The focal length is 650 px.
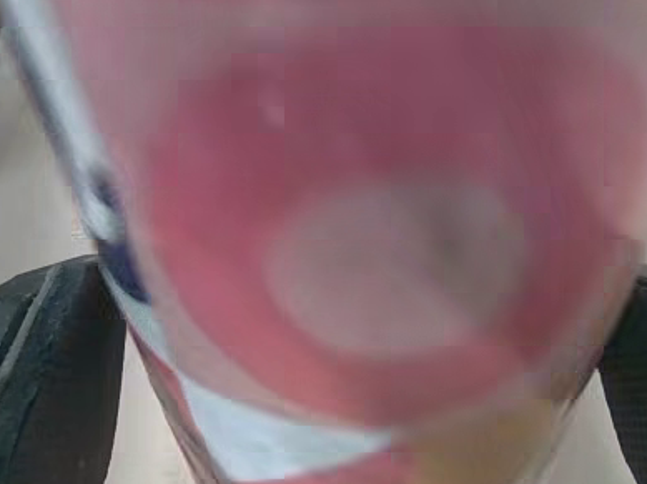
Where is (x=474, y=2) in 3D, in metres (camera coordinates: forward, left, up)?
(0.063, -0.015, 0.023)

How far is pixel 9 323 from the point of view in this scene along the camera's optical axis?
67mm

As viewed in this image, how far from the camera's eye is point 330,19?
0.195 feet

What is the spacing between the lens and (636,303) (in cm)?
8.3

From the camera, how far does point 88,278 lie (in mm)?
75

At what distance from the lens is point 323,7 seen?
2.32 inches

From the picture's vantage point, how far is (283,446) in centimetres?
6.5

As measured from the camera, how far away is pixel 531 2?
0.220 ft

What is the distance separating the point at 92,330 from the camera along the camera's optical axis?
74 millimetres

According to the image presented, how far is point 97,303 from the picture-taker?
76mm
